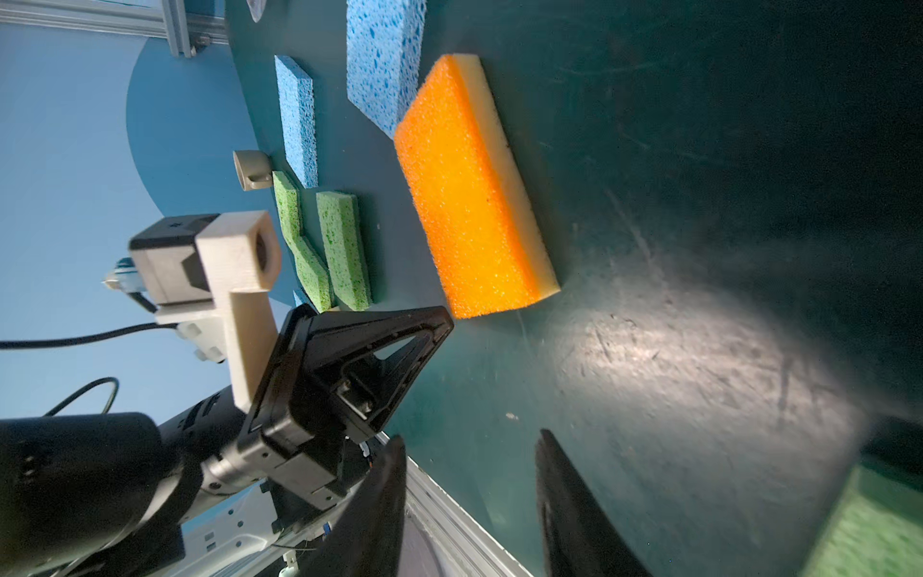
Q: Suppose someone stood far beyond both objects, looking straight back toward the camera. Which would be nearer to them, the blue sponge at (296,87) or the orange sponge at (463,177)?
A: the blue sponge
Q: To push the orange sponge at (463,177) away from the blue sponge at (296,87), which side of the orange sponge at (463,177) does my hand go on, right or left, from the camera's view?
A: left
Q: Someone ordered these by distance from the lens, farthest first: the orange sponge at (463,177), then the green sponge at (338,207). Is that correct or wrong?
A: wrong
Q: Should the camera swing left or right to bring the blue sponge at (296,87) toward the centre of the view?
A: left
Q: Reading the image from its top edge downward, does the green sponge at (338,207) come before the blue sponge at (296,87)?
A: no
